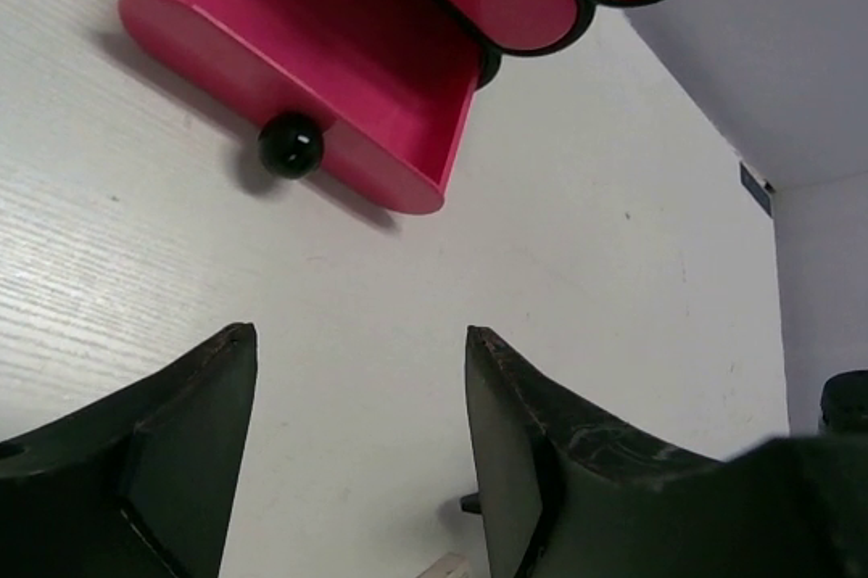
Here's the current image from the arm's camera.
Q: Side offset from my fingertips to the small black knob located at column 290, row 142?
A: From here, 4 centimetres to the left.
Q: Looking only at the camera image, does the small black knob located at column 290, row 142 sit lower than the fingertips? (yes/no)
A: No.
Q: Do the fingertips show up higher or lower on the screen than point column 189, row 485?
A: In the 2D image, the fingertips appear higher than point column 189, row 485.
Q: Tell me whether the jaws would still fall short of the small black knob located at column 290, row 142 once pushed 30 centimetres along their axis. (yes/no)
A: no
